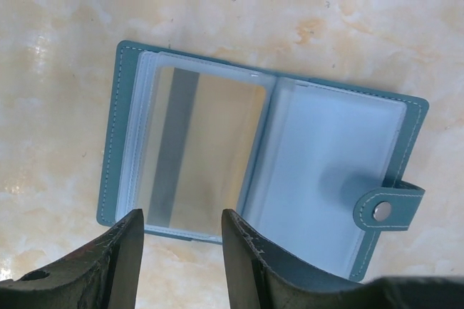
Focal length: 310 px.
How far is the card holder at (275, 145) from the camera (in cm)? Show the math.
Physical span ≈ 16.6 cm
Edge pixels: (107, 134), (422, 196)
Span in the image = sqrt((422 - 107)^2 + (196 - 134)^2) = 321 px
Depth = focal length * physical span / span in the image = 310 * 16.6 / 321 = 16.0 cm
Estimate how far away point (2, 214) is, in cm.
18.5
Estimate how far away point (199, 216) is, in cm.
17.8
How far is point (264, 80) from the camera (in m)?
0.16
